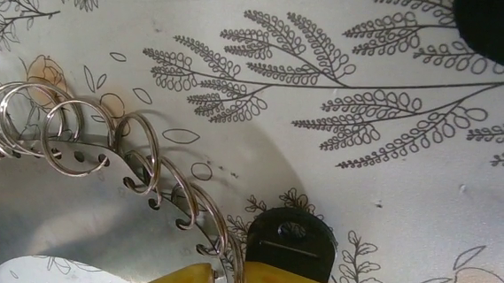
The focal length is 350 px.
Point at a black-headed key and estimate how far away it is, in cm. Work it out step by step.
Location: (291, 241)
Opposite edges: (249, 227), (335, 252)
Size in the image = √((335 − 249)² + (252 − 227)²) = 90 px
Physical size ≈ 2.3 cm
Distance = focal length × physical size / size in the image = 350 × 2.3 / 90 = 8.9 cm
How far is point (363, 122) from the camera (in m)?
0.072
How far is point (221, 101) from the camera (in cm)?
8.4
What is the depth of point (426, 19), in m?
0.061
